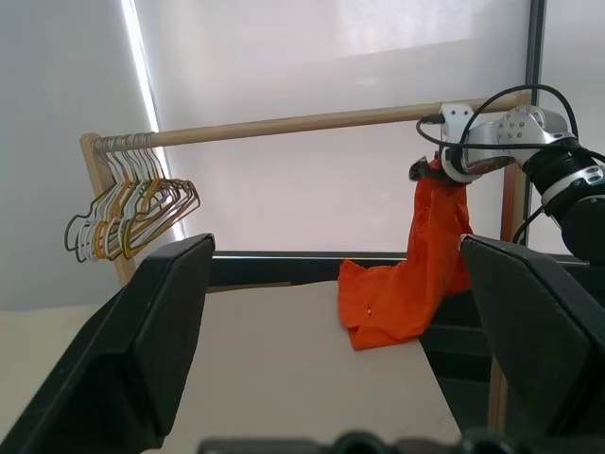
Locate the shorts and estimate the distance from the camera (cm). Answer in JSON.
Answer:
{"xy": [416, 285], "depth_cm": 61.6}

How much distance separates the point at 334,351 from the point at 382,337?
7.4 centimetres

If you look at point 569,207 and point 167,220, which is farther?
point 167,220

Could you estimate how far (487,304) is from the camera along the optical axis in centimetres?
9.3

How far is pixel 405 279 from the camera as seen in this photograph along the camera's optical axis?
0.639 meters

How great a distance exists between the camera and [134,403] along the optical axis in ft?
0.217

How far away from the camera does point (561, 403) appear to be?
66 mm

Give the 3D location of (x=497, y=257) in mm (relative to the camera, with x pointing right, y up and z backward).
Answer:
(46, -7, -87)

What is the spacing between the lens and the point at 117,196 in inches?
27.97

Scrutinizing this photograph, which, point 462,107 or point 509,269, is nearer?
point 509,269

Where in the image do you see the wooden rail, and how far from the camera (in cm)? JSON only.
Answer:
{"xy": [312, 124], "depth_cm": 70.3}

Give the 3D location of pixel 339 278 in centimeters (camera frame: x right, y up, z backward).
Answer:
(7.1, -9.7, -70.6)

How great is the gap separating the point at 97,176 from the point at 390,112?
561 millimetres

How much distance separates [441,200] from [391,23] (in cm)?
82.2

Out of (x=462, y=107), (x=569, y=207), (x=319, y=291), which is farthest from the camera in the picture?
(x=319, y=291)

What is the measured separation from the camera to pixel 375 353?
519 millimetres

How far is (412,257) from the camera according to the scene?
62.8 cm

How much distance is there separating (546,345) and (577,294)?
0.011 m

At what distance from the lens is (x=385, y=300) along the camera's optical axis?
62.8 centimetres
